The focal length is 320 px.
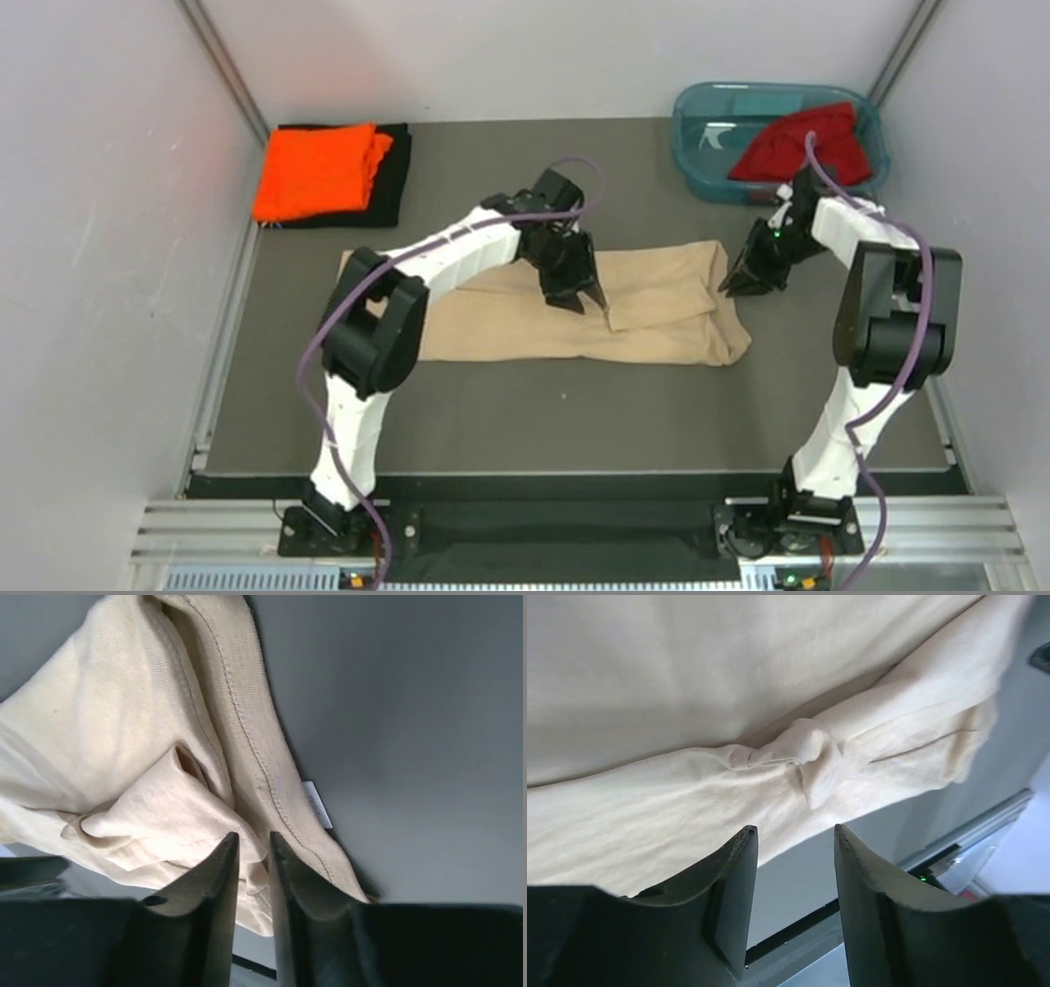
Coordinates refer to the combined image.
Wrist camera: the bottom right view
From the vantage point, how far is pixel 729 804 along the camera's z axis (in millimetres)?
182

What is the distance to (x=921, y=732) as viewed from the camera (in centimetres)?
23.5

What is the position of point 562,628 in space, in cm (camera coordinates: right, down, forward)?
(-7.3, -5.2, 10.1)

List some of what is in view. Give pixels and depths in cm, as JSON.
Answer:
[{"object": "beige-tan cloth t-shirt", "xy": [731, 693], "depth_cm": 14.7}]

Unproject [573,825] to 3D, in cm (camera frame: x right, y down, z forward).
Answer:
(-10.0, 1.5, 14.4)

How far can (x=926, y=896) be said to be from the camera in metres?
0.07

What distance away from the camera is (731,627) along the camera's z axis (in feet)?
0.42

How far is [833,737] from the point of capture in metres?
0.18

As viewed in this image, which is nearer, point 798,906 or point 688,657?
point 688,657

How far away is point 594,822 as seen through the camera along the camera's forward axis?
149 mm

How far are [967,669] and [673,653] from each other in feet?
0.60

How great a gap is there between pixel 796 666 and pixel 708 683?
0.149 feet

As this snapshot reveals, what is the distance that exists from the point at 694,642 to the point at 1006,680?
27.8 centimetres

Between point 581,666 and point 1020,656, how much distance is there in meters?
0.31

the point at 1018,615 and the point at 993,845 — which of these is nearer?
the point at 1018,615

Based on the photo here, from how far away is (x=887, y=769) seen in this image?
23.2 centimetres

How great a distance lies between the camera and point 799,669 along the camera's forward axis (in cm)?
15.7

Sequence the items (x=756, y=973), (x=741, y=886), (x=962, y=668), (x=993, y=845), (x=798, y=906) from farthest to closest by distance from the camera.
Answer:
(x=993, y=845) → (x=756, y=973) → (x=798, y=906) → (x=962, y=668) → (x=741, y=886)
